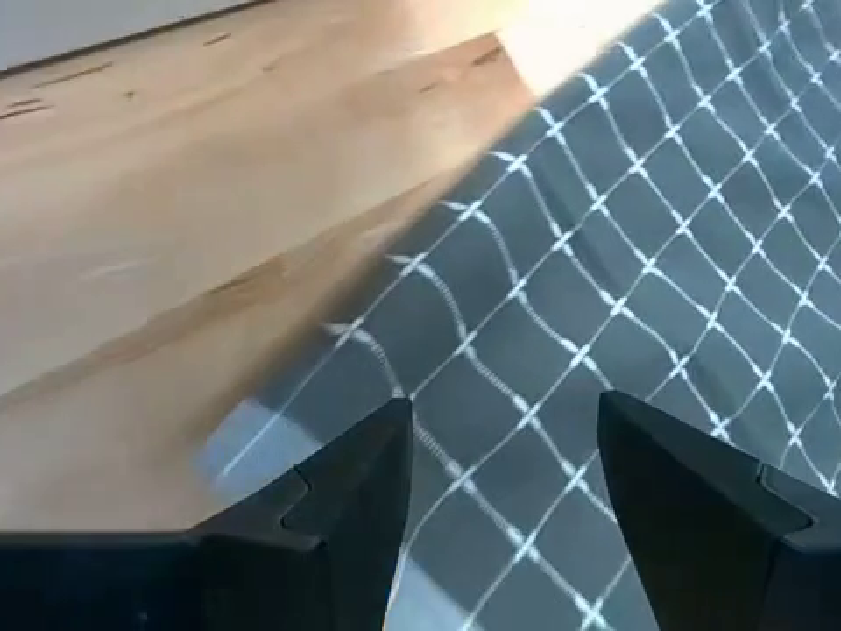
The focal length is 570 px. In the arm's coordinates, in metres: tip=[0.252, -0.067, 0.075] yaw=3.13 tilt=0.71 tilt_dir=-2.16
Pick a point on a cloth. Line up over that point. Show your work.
Cloth: at (719, 246)
Where the gripper would land: (379, 434)
Gap right in the picture ≈ 0.159 m
Gap up in the picture ≈ 0.087 m
Picture right, in the arm's axes = (cos(yaw), sin(yaw)) = (cos(3.13), sin(3.13)) = (-1.000, 0.012)
Picture up, in the arm's axes = (-sin(yaw), cos(yaw)) = (-0.012, -1.000)
Move = gap right · picture right + gap up · picture up = 0.159 · (-1.000, 0.012) + 0.087 · (-0.012, -1.000) = (-0.160, -0.085) m
Goal = tip + move = (0.252, -0.067) + (-0.160, -0.085) = (0.092, -0.152) m
Distance to move = √((-0.160)² + (-0.085)²) = 0.181 m
Lined up already (within 0.02 m)? 0.181 ≥ 0.02, so no
